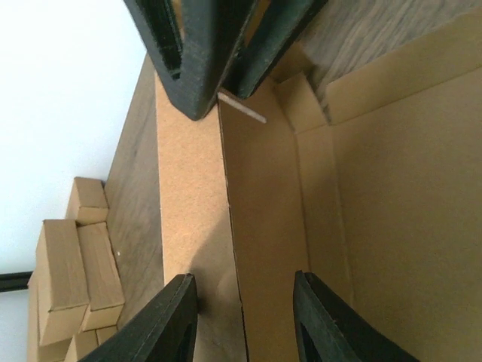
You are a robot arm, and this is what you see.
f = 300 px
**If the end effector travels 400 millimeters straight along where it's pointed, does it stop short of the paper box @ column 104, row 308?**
no

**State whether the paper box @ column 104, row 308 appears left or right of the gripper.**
left

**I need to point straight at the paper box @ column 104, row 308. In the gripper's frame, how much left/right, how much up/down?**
left by 216 millimeters; down by 292 millimeters

